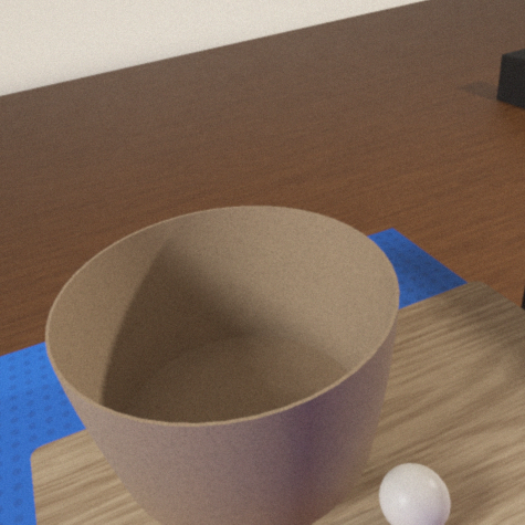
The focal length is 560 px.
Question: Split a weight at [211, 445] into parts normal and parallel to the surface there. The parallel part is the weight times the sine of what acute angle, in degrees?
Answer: 87°.

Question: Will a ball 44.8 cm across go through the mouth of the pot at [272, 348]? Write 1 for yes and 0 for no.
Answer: 0

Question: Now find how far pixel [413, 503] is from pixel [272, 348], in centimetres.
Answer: 20.5 cm.

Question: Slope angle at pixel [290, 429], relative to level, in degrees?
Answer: 87°.

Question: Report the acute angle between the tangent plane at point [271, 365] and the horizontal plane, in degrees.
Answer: 0°.

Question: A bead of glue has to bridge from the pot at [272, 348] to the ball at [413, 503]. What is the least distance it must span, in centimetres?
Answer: 1.7 cm.

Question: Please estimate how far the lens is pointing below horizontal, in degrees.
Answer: 33°.

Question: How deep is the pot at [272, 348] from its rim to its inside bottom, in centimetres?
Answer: 13.1 cm.

